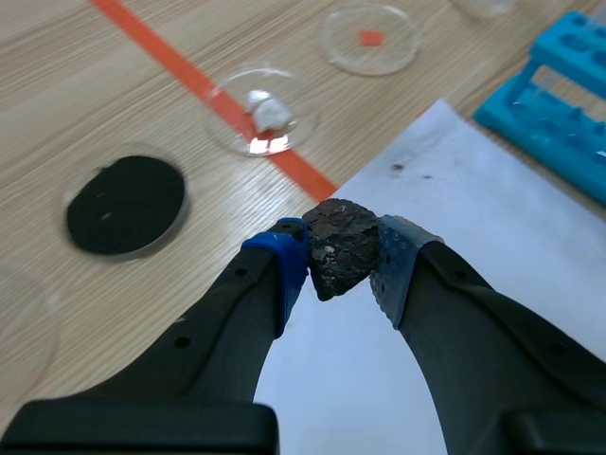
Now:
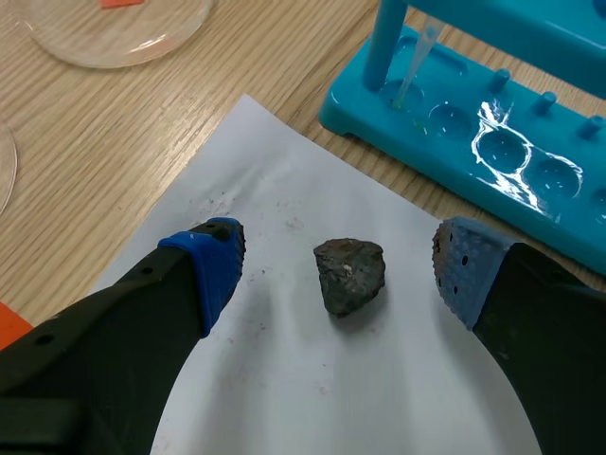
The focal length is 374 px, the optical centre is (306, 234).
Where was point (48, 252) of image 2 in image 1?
[335, 152]
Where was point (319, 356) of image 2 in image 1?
[466, 221]
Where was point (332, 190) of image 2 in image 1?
[478, 151]
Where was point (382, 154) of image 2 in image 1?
[508, 138]
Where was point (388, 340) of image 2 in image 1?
[500, 221]
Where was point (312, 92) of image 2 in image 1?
[470, 104]
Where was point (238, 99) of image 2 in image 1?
[433, 100]
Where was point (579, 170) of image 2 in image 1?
out of view
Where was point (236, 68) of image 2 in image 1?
[429, 85]
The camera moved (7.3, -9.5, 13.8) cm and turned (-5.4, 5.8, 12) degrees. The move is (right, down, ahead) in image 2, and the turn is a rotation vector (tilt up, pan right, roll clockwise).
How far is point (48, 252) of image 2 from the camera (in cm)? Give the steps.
In image 1: (335, 152)
Lens distortion: small
Corrected for the turn = (335, 152) rotated by (5.4, -5.8, -12) degrees = (276, 114)
Parallax in x = 276 − 48 = 228 px
Pixels from centre = 276 − 306 = -30 px
Depth = (focal length × move right − pixels from centre × move ahead) / parallax = (374 × 7.3 − (-30) × 13.8) / 228 = (2730.2 − (-414)) / 228 = 3144.2 / 228 = 13.8 cm
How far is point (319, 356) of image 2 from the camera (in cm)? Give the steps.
In image 1: (466, 221)
Lens distortion: small
Corrected for the turn = (466, 221) rotated by (5.4, -5.8, -12) degrees = (415, 158)
Parallax in y = 158 − 356 = -198 px
Pixels from centre = 158 − 234 = -76 px
Depth = (focal length × move down − pixels from centre × move ahead) / parallax = (374 × (-9.5) − (-76) × 13.8) / (-198) = (-3553 − (-1048.8)) / (-198) = -2504.2 / (-198) = 12.6 cm
